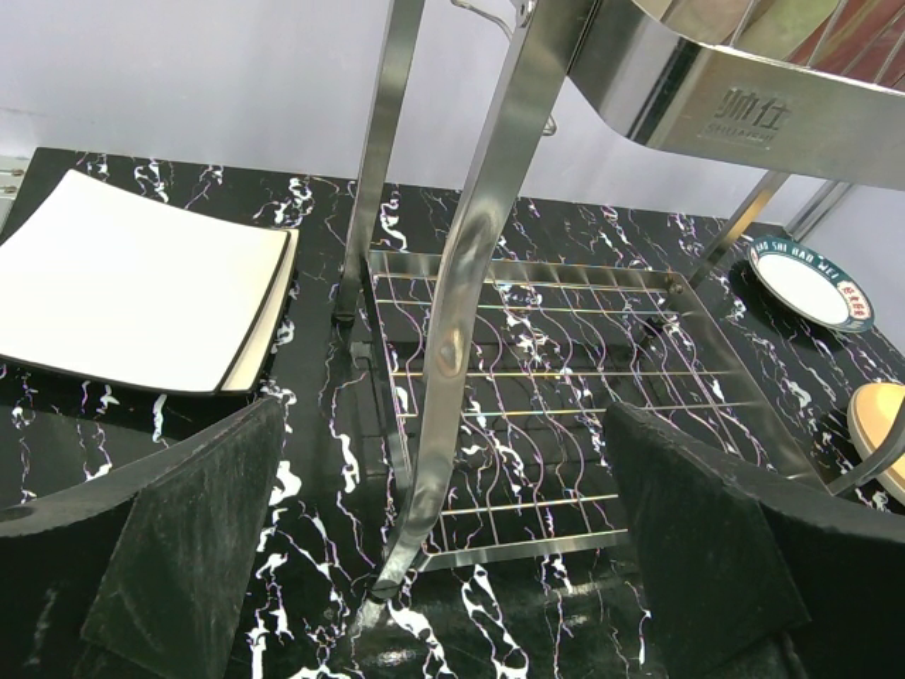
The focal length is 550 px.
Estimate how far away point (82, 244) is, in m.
0.473
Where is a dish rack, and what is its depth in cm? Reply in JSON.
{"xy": [491, 416], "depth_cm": 51.7}
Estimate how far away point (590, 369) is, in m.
0.594
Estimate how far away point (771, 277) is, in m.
0.823
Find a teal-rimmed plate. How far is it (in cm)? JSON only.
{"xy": [809, 283], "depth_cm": 84.9}
